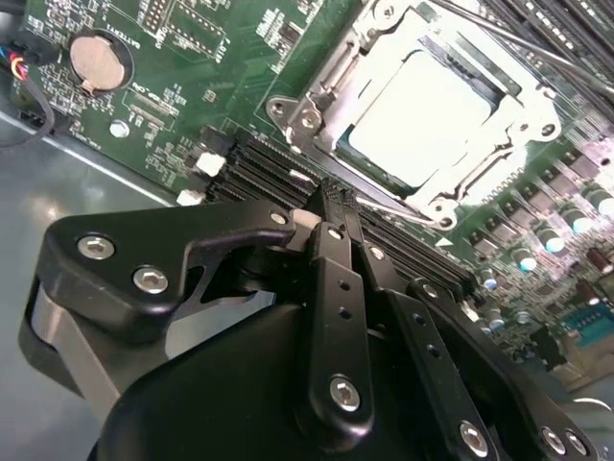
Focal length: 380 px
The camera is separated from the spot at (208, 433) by 5.4 cm.
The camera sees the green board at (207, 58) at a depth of 14.4 cm.
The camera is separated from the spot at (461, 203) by 16.9 cm.
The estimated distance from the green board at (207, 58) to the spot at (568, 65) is 13.3 cm.
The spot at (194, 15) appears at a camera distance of 13.6 cm.
